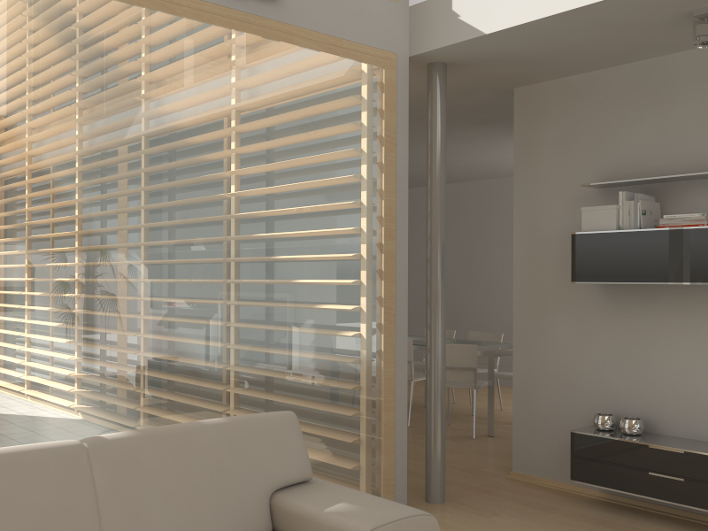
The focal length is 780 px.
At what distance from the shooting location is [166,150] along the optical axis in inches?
143

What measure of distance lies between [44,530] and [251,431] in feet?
2.73

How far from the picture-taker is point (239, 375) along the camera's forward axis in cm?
388

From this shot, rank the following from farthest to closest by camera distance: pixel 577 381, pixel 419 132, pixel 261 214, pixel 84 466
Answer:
pixel 419 132
pixel 577 381
pixel 261 214
pixel 84 466

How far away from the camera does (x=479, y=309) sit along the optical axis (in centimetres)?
1049

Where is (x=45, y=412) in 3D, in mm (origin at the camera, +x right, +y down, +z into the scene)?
(-1282, 613, 3237)

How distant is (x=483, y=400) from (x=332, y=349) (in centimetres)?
501

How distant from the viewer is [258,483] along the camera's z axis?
2862mm

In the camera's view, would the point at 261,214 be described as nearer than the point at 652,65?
Yes

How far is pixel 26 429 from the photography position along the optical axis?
318 centimetres

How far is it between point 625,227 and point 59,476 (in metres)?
3.40

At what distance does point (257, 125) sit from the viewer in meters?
3.97

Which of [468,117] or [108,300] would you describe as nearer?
[108,300]

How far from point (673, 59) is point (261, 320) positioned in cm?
285

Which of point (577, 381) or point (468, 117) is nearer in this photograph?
point (577, 381)

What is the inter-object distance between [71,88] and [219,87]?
0.75 meters

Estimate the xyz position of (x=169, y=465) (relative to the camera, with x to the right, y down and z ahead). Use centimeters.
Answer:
(-63, 69, 267)

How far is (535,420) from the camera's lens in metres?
5.30

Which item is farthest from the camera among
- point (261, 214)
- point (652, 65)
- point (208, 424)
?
point (652, 65)

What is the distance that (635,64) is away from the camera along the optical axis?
4814mm

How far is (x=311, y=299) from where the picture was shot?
4193 millimetres

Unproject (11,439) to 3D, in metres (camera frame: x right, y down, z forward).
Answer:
(-1.39, 0.70, 3.14)

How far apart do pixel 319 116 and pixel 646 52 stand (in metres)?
1.98
